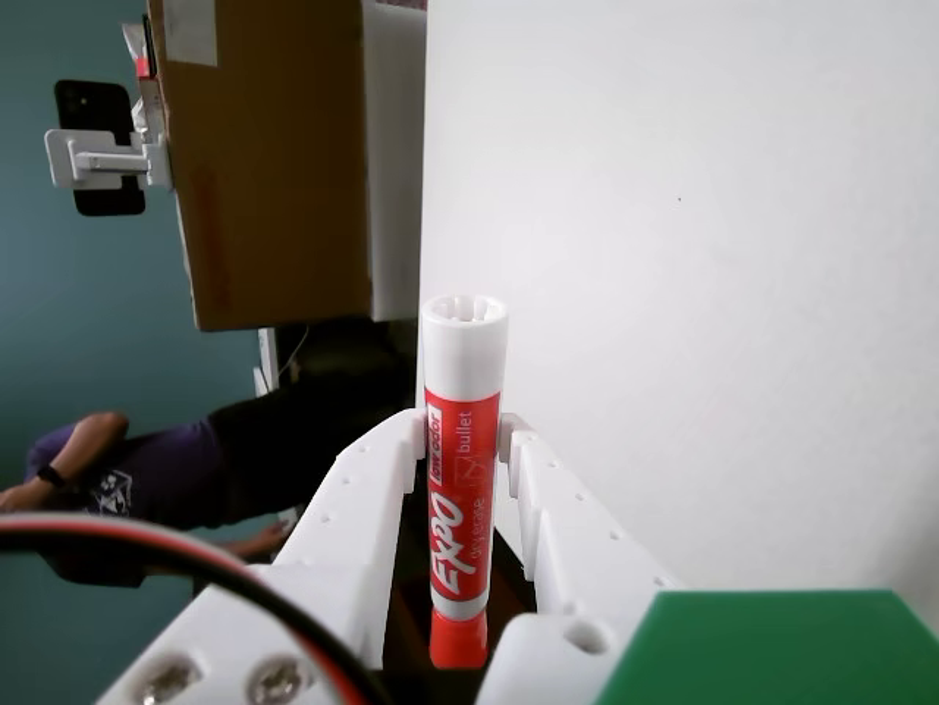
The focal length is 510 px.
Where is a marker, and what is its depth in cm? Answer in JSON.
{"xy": [464, 329], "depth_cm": 12.2}
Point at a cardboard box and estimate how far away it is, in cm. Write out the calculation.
Pixel: (261, 81)
Endpoints: (170, 165), (364, 158)
Apparent size = sqrt((364 - 170)^2 + (165 - 158)^2) = 194 px
Real size: about 23.7 cm
Distance from the camera = focal length * real size / apparent size = 510 * 23.7 / 194 = 62.3 cm
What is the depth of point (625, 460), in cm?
29.3
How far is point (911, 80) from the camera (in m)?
0.151
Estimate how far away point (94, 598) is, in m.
2.175
